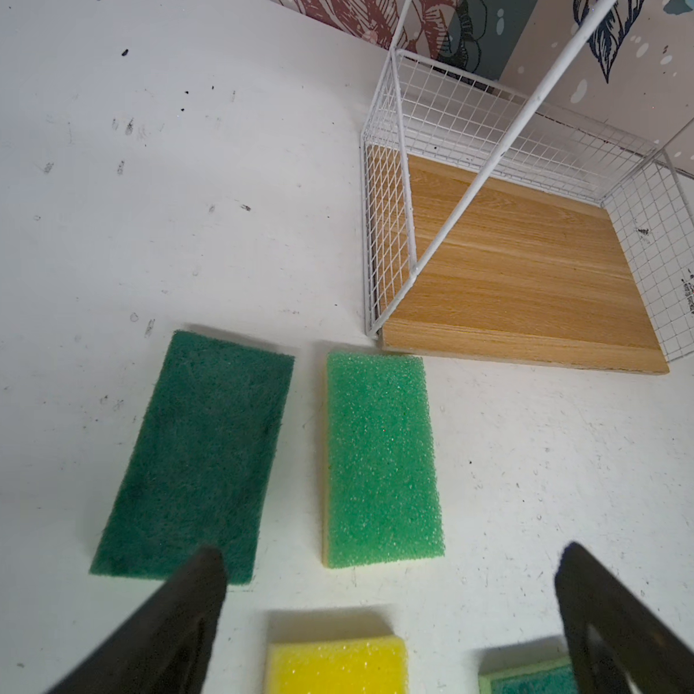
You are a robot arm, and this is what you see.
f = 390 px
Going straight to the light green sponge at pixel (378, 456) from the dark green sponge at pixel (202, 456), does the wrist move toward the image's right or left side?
right
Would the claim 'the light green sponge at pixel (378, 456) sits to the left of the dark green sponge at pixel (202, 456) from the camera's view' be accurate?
no
